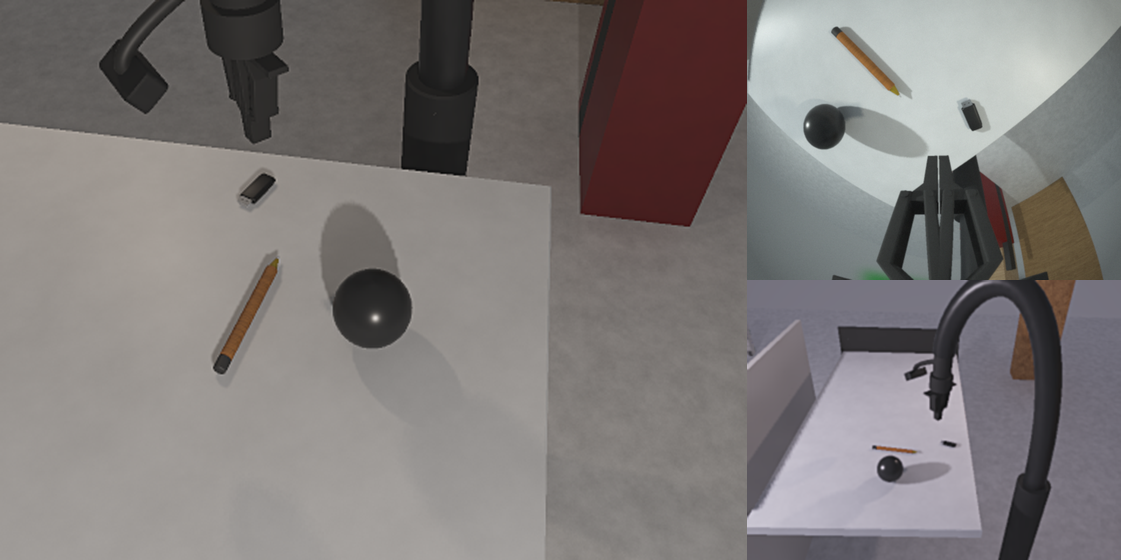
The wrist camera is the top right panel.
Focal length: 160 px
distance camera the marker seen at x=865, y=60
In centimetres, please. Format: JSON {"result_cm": 17.1}
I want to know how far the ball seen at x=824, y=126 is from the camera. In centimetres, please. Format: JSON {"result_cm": 17.7}
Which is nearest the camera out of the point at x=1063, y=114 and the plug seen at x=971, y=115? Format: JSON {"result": "plug seen at x=971, y=115"}
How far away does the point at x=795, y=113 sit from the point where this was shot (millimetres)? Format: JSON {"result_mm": 232}
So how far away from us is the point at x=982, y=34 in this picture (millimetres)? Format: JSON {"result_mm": 156}
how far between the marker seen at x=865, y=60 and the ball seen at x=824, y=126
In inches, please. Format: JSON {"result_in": 4.1}
